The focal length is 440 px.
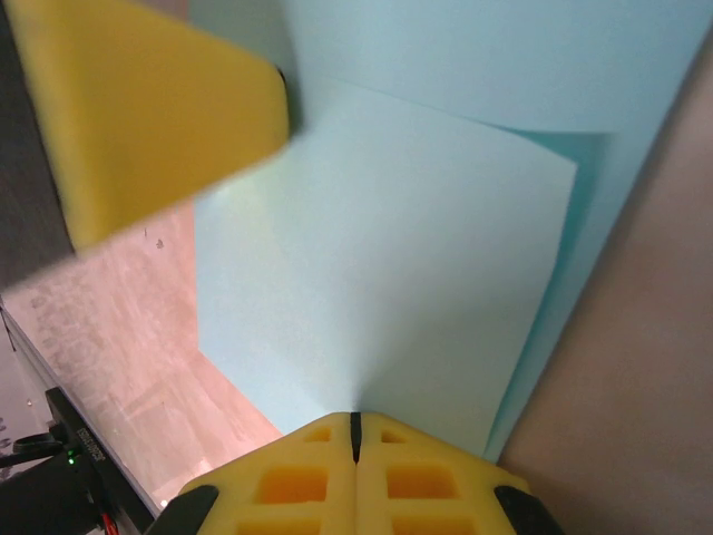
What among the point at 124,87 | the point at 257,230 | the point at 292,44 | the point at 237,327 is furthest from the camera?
the point at 237,327

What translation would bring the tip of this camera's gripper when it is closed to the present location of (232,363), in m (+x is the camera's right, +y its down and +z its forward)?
(-0.038, -0.008, 0.037)

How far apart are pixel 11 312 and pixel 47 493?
0.24 m

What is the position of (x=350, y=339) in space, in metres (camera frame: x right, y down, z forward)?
(-0.001, 0.014, 0.089)

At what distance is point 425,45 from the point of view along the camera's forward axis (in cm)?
6.0

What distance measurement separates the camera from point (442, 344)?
0.07 m

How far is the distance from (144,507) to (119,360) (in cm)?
12.8

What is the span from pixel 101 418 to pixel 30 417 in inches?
15.99

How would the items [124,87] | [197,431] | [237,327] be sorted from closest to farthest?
[124,87] → [237,327] → [197,431]

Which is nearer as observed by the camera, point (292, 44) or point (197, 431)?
point (292, 44)

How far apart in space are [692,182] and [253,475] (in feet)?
0.22

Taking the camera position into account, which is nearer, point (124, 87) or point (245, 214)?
point (124, 87)

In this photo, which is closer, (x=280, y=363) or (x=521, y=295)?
(x=521, y=295)

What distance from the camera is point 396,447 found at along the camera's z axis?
75 millimetres

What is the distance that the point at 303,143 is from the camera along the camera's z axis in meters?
0.08

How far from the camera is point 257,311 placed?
111 mm

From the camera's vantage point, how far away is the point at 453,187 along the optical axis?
64mm

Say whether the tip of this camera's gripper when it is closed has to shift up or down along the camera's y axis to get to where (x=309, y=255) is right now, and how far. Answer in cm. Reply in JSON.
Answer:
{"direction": "up", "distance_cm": 3.9}

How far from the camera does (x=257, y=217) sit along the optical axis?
9.9cm

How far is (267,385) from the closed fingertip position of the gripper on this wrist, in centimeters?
3.6

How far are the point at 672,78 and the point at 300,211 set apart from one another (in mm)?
63

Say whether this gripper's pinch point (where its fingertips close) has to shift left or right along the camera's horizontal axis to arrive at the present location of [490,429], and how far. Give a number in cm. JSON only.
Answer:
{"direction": "right", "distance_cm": 2.1}

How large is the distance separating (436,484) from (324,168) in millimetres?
57

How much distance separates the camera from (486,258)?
6.3 centimetres

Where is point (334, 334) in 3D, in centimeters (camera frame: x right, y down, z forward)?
(-0.5, 1.3, 9.3)

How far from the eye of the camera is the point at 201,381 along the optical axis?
15.1 cm

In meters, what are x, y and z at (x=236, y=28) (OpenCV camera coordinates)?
(-0.024, -0.048, 0.086)
